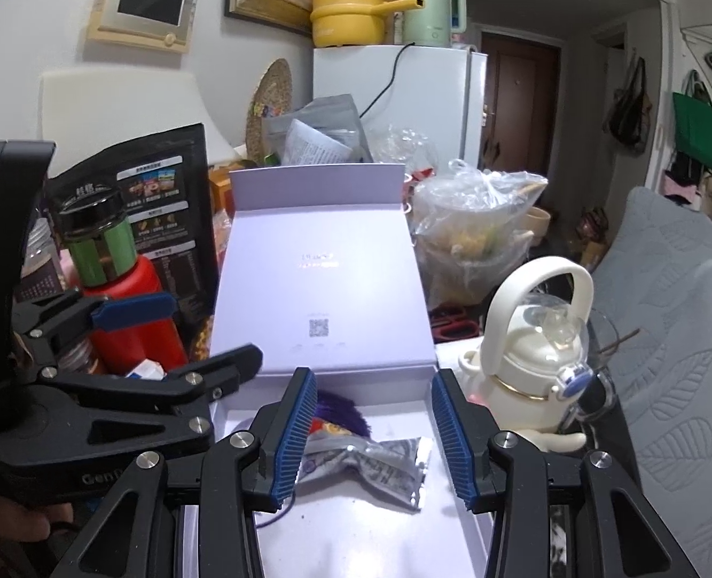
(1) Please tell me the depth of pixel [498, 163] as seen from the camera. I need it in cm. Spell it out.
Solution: three hundred thirty centimetres
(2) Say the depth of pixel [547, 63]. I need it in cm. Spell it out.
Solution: two hundred forty-eight centimetres
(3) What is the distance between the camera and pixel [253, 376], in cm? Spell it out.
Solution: fifteen centimetres
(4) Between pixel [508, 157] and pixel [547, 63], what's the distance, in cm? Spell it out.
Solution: one hundred twenty-five centimetres
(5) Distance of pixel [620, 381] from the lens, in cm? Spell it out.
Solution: thirty-eight centimetres
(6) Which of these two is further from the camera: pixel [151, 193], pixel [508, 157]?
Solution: pixel [508, 157]
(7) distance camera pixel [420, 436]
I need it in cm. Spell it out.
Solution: twenty-nine centimetres
